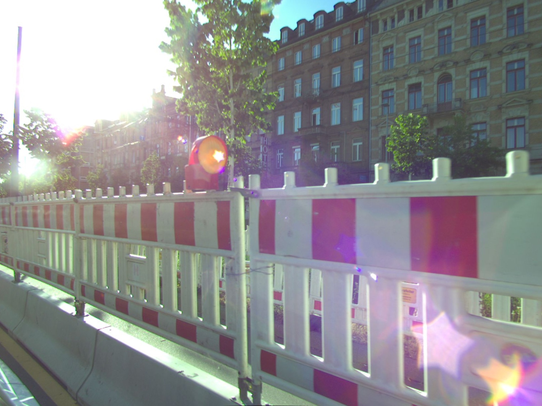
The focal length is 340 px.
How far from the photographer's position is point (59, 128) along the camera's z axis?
481 inches

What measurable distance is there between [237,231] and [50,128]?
917 cm

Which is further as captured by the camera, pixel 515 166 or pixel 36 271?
pixel 515 166

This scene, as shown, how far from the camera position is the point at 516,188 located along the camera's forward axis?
23.7 m

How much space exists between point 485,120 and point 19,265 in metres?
28.3

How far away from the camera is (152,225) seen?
23517 millimetres

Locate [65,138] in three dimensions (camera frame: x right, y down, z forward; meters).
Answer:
(-7.35, -2.25, 12.03)

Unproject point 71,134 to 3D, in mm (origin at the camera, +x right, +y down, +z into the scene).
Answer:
(-7281, -2440, 12250)

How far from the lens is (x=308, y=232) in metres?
25.7

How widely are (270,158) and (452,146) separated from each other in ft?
66.6

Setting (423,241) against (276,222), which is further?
(276,222)

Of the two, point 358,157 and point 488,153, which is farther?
point 358,157

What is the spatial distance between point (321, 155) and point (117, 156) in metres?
48.9

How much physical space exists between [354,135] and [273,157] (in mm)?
10041

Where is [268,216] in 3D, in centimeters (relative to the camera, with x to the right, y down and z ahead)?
(-23, 148, 3760)

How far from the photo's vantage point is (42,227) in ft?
13.0

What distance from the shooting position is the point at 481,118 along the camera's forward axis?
24.8m

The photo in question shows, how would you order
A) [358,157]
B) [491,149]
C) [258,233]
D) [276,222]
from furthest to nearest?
[276,222], [358,157], [491,149], [258,233]

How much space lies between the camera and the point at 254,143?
39901 millimetres

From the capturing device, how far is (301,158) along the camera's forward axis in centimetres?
2886

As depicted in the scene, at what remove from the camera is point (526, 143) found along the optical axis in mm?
23137

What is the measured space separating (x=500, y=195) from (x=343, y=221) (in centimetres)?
1238

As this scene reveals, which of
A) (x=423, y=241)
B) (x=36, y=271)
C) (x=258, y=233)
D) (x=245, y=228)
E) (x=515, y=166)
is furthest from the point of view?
(x=515, y=166)
